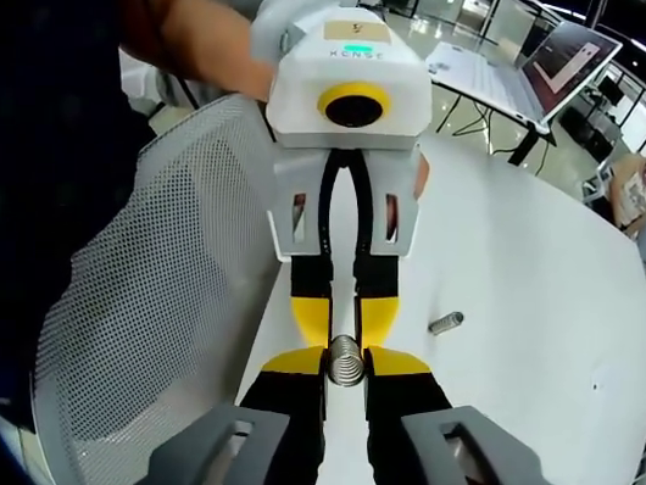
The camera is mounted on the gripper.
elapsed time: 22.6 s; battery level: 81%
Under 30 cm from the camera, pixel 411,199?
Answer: Yes.
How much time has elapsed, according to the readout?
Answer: 22.6 seconds
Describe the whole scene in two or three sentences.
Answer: Two grippers with black and yellow fingers meet over a white table, with a small metal coil between their tips. A similar small coiled piece lies on the table to the right, and a white mesh basket stands on the left. Behind the table there is an open laptop on a stand in what looks like an office or lab.
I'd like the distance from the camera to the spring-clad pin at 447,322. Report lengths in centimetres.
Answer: 23.2 cm.
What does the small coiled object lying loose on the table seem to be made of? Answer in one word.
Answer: Metal
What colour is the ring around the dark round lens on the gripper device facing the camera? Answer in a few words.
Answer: Bright yellow
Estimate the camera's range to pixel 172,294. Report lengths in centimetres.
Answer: 19.0 cm.
